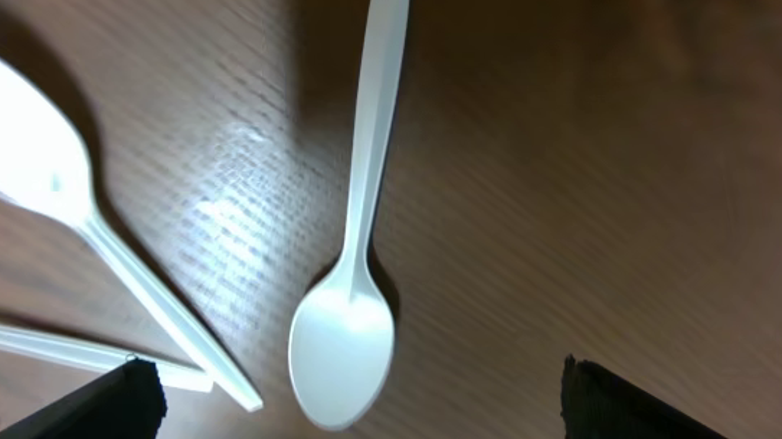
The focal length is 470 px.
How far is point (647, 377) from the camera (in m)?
0.188
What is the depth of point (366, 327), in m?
0.175
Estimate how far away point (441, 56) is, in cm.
13.7
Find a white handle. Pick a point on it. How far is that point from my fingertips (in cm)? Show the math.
Where the fingertips would meet: at (354, 386), depth: about 9.5 cm
White handle: at (190, 336), depth: about 18.0 cm
Forward = object depth - fingertip depth = 18.0 - 9.5 = 8.5 cm
Right of the fingertips: about -6.4 cm
Down from the fingertips: about 1.1 cm
Total distance = sqrt(forward^2 + right^2 + down^2) = sqrt(8.5^2 + (-6.4)^2 + 1.1^2) = 10.7 cm
